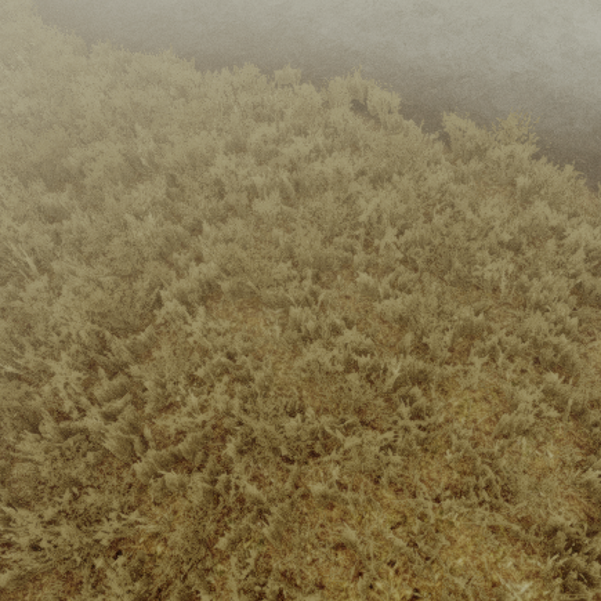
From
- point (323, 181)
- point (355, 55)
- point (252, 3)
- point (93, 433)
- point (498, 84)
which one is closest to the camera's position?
point (93, 433)

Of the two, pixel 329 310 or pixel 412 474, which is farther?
pixel 329 310

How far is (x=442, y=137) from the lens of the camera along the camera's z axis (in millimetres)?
6724

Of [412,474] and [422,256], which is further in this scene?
[422,256]

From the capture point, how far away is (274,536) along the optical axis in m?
3.44

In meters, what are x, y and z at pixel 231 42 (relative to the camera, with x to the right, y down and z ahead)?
(-1.28, -5.04, 9.59)

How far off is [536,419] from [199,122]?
20.7 feet

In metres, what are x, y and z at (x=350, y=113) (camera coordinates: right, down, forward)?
(0.75, -2.58, 6.50)

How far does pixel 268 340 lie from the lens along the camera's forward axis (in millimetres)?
4883

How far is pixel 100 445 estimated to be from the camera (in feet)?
14.3

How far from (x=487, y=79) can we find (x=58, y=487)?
8424 mm

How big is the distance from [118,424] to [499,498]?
11.2ft

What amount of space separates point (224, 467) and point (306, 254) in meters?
2.47

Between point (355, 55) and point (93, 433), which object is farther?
point (355, 55)

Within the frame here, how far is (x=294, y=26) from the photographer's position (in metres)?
9.73

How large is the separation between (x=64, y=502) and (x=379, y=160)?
16.3ft

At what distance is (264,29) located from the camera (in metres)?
9.79

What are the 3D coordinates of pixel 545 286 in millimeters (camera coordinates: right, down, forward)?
(2617, -140, 4479)

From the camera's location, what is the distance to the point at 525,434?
12.2ft

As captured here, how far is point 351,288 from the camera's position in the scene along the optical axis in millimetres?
5085

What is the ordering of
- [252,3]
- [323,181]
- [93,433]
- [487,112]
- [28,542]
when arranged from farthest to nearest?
[252,3] → [487,112] → [323,181] → [93,433] → [28,542]

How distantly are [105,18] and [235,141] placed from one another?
6.27m

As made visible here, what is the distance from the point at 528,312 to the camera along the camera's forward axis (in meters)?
4.19
